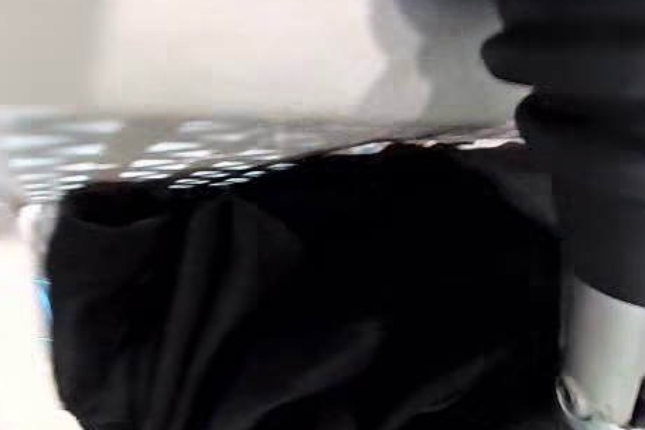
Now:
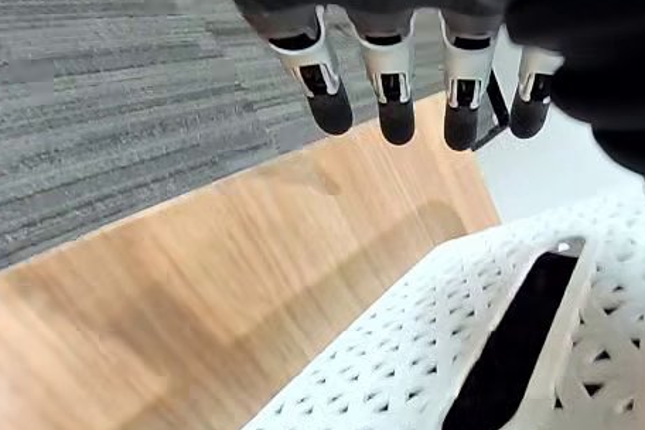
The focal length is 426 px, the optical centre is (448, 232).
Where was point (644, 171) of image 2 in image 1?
on the gripper
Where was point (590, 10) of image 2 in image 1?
on the gripper
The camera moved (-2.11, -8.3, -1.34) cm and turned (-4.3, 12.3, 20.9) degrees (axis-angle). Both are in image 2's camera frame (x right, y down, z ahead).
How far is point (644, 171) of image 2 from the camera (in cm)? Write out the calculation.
Match in image 1: it moves with the camera, so can't triangulate
Depth by eye ≈ 5.8 cm
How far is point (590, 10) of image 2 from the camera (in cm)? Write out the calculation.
Match in image 1: it moves with the camera, so can't triangulate
Depth by eye ≈ 4.2 cm
